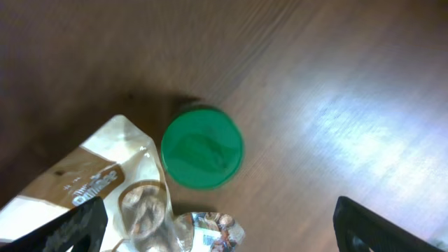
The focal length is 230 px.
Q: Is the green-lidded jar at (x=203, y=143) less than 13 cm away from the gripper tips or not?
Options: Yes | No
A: Yes
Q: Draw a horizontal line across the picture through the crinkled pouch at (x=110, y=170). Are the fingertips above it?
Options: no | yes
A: no
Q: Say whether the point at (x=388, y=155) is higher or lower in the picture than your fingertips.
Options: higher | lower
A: higher
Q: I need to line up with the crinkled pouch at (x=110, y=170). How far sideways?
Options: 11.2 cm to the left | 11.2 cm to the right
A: 11.2 cm to the left
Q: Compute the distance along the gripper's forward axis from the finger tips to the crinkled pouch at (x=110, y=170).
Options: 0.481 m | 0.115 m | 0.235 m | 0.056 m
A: 0.115 m
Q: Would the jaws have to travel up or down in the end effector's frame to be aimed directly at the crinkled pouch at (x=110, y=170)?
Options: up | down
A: down
